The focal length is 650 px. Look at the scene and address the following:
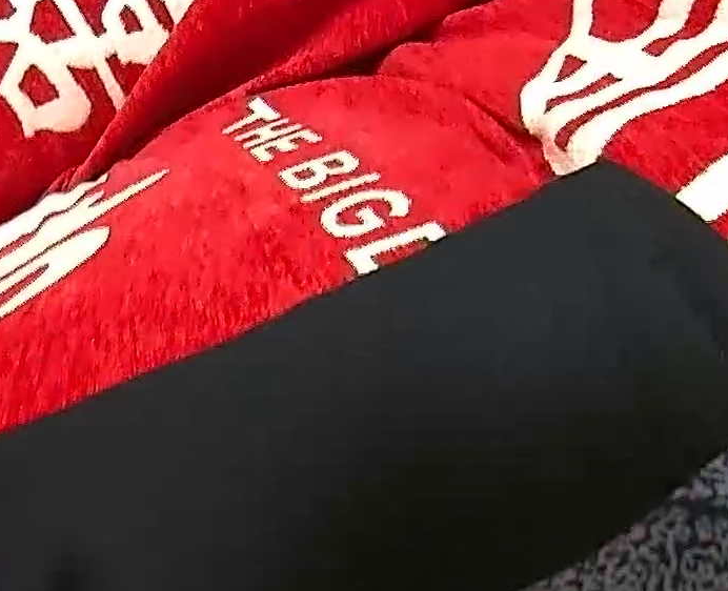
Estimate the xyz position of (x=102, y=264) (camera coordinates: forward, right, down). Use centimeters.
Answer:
(27.8, -11.8, -1.6)

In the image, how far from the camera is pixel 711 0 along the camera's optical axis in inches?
10.19

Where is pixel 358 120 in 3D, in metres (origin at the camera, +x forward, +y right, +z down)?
(0.329, -0.001, -0.091)

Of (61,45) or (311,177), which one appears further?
(61,45)

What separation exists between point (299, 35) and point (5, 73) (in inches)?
7.70

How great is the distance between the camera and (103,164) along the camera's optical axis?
417 mm

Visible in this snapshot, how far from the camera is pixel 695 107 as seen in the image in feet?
0.728

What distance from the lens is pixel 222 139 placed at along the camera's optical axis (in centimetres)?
36.5

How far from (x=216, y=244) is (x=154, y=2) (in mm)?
227

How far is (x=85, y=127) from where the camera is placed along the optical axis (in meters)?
0.405

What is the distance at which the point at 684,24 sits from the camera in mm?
259

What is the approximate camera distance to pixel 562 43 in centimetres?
31.2

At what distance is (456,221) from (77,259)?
0.616 ft

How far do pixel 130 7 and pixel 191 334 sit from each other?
0.278m

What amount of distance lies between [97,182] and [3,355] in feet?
0.633

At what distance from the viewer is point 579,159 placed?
241mm

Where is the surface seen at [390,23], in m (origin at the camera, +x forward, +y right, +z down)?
(0.398, 0.022, -0.178)

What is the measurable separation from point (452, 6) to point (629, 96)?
0.187 m

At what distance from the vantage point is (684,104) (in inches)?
8.91
